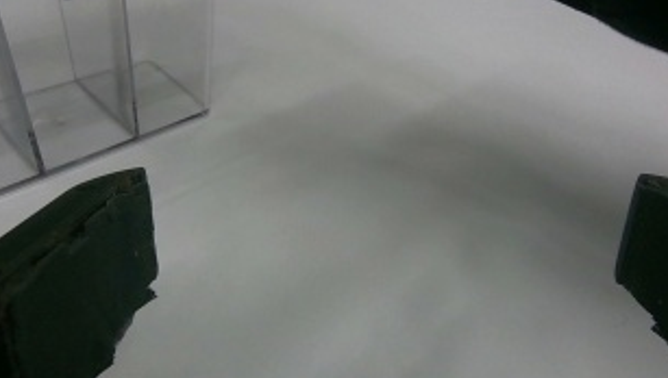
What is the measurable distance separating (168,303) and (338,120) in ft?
0.445

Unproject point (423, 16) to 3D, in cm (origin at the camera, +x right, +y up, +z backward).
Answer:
(7.4, 14.3, -38.5)

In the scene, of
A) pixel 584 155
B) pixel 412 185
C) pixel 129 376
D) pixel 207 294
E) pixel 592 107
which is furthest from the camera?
pixel 592 107

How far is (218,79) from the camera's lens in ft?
0.873

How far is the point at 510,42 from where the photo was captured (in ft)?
1.247

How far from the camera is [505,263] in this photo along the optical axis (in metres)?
0.208

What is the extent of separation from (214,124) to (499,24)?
0.935 feet

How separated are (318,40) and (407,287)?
19.8 centimetres

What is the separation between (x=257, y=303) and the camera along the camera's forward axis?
0.563 feet

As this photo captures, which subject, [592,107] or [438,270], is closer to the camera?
[438,270]

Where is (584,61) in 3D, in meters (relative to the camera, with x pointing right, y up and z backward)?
(0.207, 0.105, -0.382)

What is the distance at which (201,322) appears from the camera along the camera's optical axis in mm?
162

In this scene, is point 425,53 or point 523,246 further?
point 425,53

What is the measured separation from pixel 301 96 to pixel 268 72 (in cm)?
2.9

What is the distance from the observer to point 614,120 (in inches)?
12.62

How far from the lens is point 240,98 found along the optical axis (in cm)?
25.7

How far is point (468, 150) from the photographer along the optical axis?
0.262 meters

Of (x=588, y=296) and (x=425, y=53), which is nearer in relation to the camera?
(x=588, y=296)

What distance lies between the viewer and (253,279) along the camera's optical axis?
17.8 cm

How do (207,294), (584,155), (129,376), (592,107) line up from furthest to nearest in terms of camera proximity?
(592,107)
(584,155)
(207,294)
(129,376)

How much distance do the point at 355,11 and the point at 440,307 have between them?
0.848 ft

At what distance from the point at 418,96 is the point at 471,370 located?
0.175 m

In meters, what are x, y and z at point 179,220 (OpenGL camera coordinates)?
(-0.062, -0.013, -0.191)
